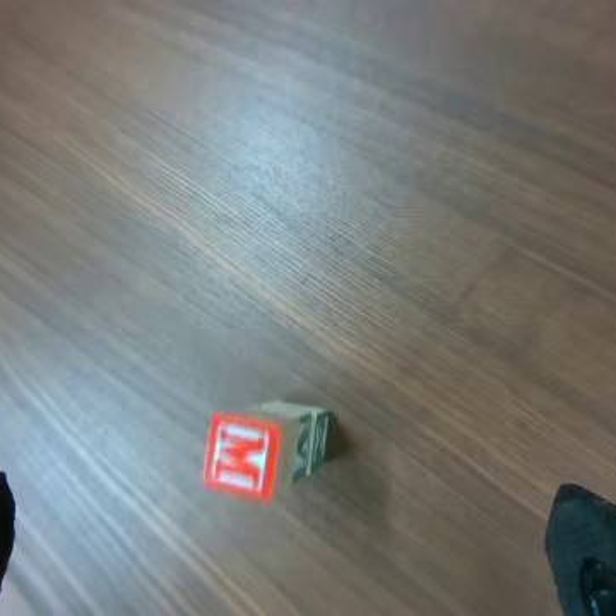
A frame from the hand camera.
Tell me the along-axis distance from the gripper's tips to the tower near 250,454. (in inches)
about 4.2 in

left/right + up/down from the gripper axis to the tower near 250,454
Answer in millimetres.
left: 13 mm / down: 75 mm

